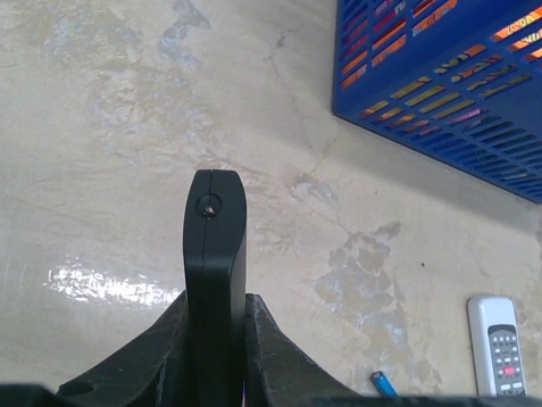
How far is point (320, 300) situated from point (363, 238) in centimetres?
7.1

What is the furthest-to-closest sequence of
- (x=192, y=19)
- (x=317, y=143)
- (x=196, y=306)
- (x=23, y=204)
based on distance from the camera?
1. (x=317, y=143)
2. (x=192, y=19)
3. (x=23, y=204)
4. (x=196, y=306)

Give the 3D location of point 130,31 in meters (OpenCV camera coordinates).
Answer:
(-0.099, -0.120, 0.311)

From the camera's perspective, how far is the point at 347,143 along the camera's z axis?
1.295ft

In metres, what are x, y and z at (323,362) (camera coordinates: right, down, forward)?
(0.039, 0.119, 0.327)

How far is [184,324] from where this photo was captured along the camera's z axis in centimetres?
10.7

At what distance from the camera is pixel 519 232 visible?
50.4 centimetres

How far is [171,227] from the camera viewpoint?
0.29 m

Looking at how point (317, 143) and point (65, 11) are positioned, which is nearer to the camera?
point (65, 11)

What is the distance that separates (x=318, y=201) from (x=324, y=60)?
0.13 meters

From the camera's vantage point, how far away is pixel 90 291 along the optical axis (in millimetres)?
254

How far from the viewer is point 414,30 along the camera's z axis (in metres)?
0.31

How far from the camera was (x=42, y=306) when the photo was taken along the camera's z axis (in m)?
0.24

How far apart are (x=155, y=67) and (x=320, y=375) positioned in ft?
0.93

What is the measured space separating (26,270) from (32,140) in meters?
0.08

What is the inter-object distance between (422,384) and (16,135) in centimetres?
35.9

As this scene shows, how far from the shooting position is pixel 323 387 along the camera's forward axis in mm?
74

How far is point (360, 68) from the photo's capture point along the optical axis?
0.36 m

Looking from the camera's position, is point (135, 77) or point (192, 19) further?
point (192, 19)

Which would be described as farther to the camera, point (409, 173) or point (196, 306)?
point (409, 173)

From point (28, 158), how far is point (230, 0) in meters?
0.21

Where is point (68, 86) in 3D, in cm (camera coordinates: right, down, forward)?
(-12.9, -7.4, 27.8)

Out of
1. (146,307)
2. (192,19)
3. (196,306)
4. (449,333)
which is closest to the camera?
(196,306)
